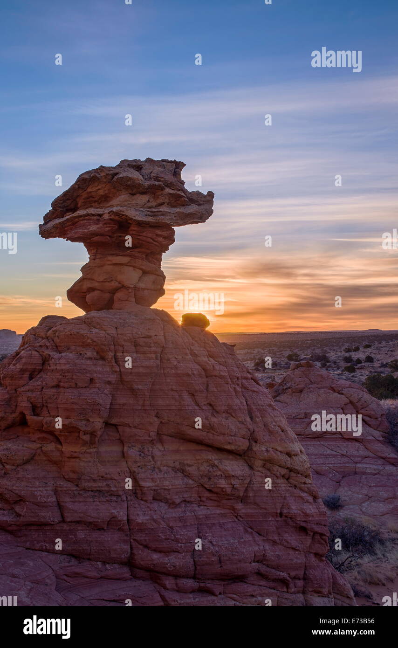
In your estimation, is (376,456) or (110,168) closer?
(110,168)

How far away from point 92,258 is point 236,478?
586cm

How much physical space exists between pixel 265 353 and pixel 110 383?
61.7 metres

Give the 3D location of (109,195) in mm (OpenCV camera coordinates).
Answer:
(-2006, -2871, 11648)

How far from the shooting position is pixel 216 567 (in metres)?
9.40

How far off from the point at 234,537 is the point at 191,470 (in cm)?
147

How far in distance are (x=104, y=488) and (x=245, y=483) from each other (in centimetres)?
279

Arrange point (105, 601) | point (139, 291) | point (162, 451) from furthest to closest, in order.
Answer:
point (139, 291) → point (162, 451) → point (105, 601)

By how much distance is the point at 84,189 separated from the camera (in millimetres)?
11734

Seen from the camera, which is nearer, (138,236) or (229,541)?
(229,541)

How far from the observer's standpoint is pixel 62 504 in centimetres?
921

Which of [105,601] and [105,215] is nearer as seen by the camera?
[105,601]

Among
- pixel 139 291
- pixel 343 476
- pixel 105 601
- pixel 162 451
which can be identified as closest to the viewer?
pixel 105 601

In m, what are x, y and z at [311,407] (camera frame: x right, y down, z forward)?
(4.74, 3.54, 22.03)

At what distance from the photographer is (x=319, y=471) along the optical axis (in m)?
20.1

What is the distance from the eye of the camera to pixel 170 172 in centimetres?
1238

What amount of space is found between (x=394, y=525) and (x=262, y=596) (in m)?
9.03

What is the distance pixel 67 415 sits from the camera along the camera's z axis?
953 centimetres

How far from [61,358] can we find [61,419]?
3.88 ft

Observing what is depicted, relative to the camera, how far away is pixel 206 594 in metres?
9.27

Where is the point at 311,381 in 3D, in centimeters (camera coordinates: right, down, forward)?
(497, 253, 2311)

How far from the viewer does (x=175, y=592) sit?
9086mm

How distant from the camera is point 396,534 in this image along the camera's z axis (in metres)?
16.4
